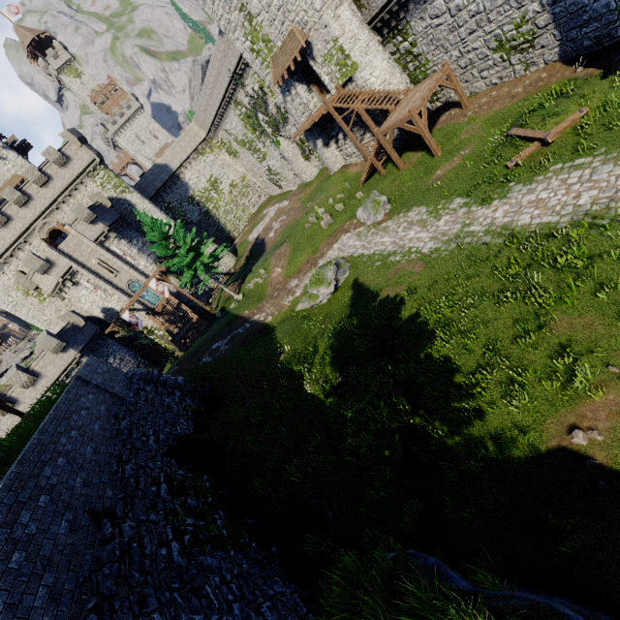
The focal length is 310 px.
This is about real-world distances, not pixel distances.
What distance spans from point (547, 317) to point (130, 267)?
39163 mm

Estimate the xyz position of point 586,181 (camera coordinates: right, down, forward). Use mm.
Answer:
(9284, -4309, 10406)

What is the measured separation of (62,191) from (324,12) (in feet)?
109

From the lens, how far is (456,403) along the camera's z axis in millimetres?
8828

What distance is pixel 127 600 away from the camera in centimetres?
561

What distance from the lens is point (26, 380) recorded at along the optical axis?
29.5 meters

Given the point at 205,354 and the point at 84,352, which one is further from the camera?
the point at 84,352

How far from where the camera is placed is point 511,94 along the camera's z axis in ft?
55.8

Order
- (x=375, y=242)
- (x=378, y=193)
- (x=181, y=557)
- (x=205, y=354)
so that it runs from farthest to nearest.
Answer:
(x=205, y=354) → (x=378, y=193) → (x=375, y=242) → (x=181, y=557)

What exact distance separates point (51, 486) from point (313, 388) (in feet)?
26.9

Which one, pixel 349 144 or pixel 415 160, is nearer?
pixel 415 160

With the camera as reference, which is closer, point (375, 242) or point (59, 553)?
point (59, 553)

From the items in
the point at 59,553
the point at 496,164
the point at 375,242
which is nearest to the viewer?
the point at 59,553

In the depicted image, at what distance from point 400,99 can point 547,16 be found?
912 centimetres

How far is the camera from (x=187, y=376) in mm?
21141

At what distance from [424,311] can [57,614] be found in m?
11.6

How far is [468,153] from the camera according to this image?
17.0m

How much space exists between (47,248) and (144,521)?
36.1 m

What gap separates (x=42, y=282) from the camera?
33.7 m

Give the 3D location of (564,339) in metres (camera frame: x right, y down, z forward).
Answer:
(6.54, 0.76, 7.97)

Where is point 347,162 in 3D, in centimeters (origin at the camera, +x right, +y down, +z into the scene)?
(361, -1430, 3000)

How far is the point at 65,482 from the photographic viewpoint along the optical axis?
7336mm

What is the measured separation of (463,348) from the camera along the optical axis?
9.92 m
